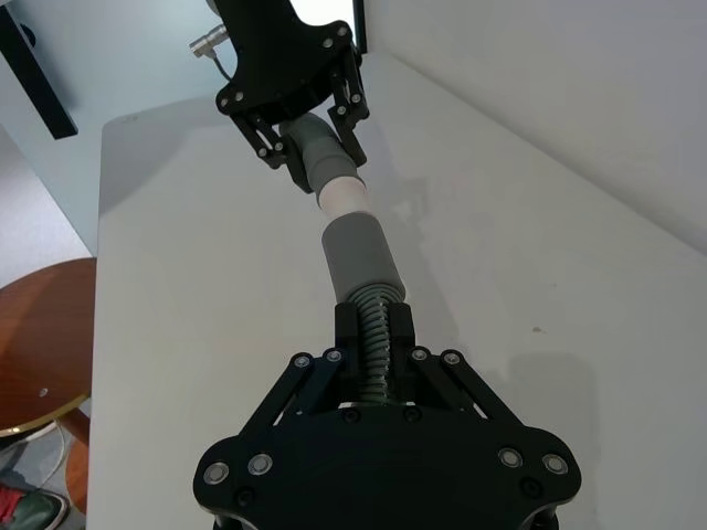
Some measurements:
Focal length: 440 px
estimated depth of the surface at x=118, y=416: 347 mm
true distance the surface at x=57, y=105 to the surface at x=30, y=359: 450 mm
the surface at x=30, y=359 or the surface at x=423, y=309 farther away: the surface at x=30, y=359
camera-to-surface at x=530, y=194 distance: 472 mm
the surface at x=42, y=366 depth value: 731 mm
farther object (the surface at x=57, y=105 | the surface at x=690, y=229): the surface at x=57, y=105
